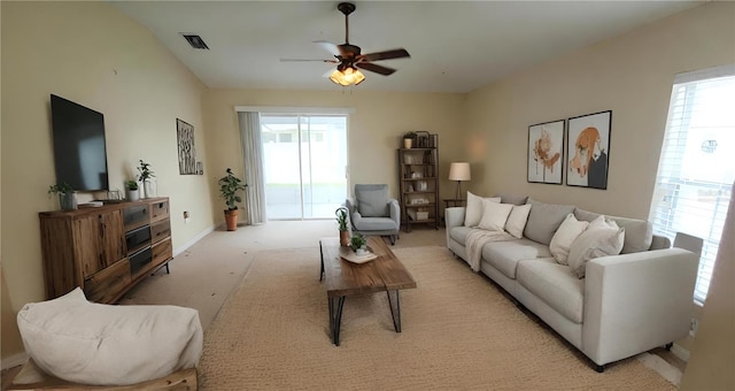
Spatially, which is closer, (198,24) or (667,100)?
(667,100)

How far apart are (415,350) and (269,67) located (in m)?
4.07

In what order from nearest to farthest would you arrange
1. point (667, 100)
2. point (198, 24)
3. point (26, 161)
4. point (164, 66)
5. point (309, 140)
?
1. point (26, 161)
2. point (667, 100)
3. point (198, 24)
4. point (164, 66)
5. point (309, 140)

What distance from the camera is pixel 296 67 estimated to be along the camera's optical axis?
431cm

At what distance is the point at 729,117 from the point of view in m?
2.11

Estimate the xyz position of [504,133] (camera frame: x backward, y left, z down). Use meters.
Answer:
(-4.77, -2.18, -0.98)

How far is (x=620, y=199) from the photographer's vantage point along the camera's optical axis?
2.92 metres

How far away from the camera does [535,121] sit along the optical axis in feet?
13.4

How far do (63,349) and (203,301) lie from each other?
1.75 m

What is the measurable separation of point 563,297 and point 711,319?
1.92 m

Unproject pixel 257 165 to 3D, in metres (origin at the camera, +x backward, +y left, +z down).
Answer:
(-5.67, 2.07, -0.57)

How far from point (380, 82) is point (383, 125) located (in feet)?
2.99

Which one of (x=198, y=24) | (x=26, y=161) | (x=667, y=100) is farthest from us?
(x=198, y=24)

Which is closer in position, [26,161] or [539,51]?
[26,161]

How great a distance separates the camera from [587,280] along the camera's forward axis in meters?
1.89

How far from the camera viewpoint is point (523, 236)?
333 cm

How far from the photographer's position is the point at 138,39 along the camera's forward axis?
125 inches

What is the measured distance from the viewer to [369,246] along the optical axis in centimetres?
296

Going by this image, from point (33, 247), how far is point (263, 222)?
12.8 ft

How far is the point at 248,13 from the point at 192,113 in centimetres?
261

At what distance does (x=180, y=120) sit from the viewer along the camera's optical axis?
430 centimetres

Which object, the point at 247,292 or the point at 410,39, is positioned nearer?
the point at 247,292

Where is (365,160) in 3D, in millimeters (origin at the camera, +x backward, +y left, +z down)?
(-5934, 34, -692)
